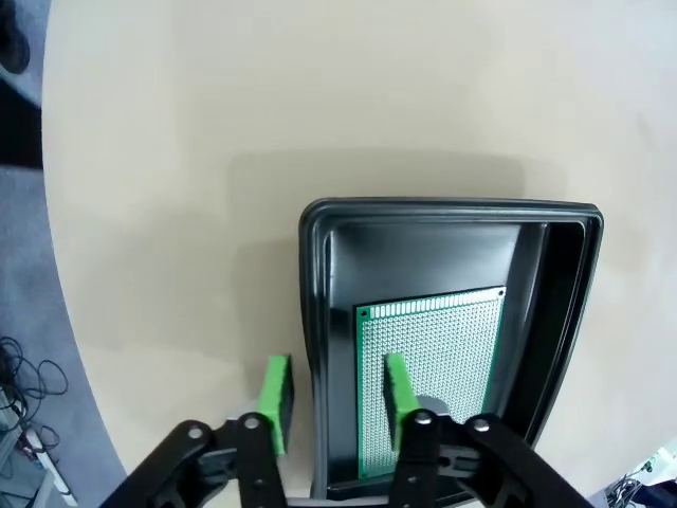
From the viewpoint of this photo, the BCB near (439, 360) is 7.5 inches away.
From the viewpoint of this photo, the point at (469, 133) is 6.2 inches away.
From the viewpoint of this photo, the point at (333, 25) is 5.2 inches away.
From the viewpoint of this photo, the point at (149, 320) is 6.1 inches away.
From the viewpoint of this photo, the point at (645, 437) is 12.6 inches away.
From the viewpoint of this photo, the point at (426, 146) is 6.2 inches away.
